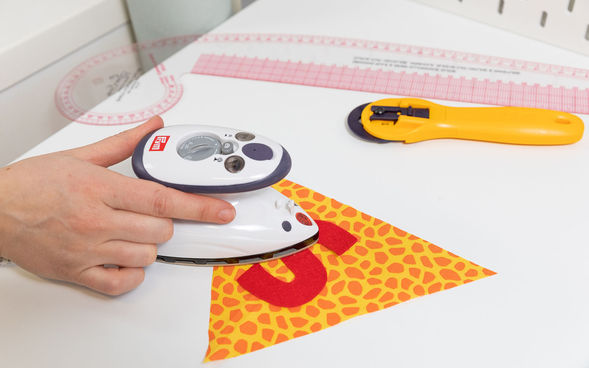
Question: The rotary cutter at <462, 123> length? In centimeters, please.
Answer: Estimated 18.7 cm.

Question: Report the point-to-point distance between the white iron body at <228, 184> and the metal soleplate at <244, 258>. In centimeters, please.
Answer: They're about 5.7 cm apart.

